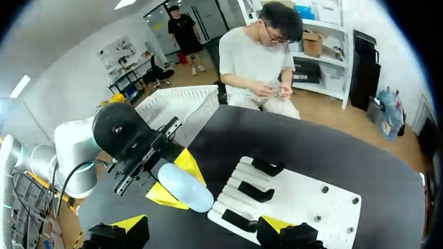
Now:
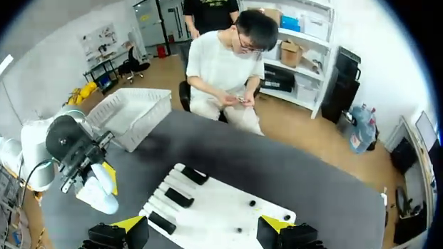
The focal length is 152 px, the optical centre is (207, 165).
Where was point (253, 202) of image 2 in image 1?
[326, 188]
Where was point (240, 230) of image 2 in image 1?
[319, 218]
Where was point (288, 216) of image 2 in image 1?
[357, 199]
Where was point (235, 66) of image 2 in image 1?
[266, 60]
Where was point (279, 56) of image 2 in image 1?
[301, 47]
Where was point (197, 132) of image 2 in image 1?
[254, 124]
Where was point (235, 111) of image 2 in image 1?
[275, 105]
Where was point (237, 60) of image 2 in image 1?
[268, 53]
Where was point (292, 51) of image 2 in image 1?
[313, 40]
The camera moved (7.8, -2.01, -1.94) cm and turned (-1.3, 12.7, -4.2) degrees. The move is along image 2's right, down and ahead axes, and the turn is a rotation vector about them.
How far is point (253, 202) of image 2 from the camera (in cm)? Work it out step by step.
Same point in image 1: (326, 188)
Lens distortion: too large to triangulate
Estimated depth ≈ 28.3 cm
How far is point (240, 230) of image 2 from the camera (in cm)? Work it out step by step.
Same point in image 1: (319, 218)
Lens distortion: too large to triangulate
Estimated depth ≈ 25.5 cm
